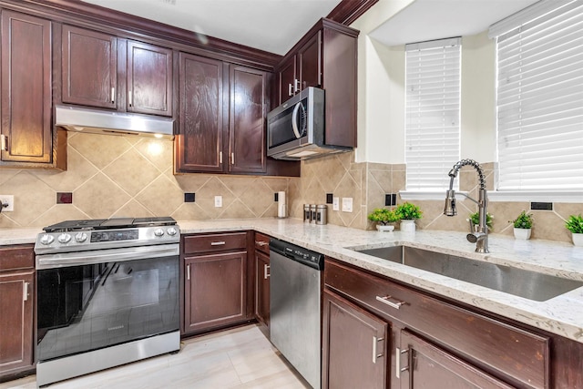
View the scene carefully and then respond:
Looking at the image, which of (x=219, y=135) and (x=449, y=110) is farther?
(x=219, y=135)

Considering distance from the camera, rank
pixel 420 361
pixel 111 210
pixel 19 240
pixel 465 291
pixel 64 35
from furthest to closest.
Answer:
pixel 111 210, pixel 64 35, pixel 19 240, pixel 420 361, pixel 465 291

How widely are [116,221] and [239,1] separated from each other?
74.8 inches

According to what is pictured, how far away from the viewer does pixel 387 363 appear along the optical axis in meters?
1.12

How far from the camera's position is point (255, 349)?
210cm

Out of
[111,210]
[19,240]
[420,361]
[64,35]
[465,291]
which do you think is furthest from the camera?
[111,210]

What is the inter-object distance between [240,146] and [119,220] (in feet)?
3.95

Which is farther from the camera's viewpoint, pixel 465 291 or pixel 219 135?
pixel 219 135

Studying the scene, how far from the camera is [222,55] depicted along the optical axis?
256 centimetres

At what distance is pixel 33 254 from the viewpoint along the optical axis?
173cm

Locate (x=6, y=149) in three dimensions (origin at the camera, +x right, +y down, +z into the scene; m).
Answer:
(-1.95, -0.31, 1.89)

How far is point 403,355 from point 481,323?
1.20ft

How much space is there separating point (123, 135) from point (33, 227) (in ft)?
3.25

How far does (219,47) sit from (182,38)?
316 millimetres

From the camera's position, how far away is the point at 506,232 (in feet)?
5.67

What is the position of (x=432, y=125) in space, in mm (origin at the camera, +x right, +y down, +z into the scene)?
(1067, -525, 2088)

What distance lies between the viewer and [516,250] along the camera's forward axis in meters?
1.35

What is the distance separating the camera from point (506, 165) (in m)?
1.77

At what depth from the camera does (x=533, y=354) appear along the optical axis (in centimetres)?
70

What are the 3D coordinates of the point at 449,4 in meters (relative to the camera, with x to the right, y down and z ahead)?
(0.97, -1.16, 1.69)

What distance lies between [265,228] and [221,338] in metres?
0.98

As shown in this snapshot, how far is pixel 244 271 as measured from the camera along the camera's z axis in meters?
2.37

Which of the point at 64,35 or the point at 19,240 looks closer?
the point at 19,240
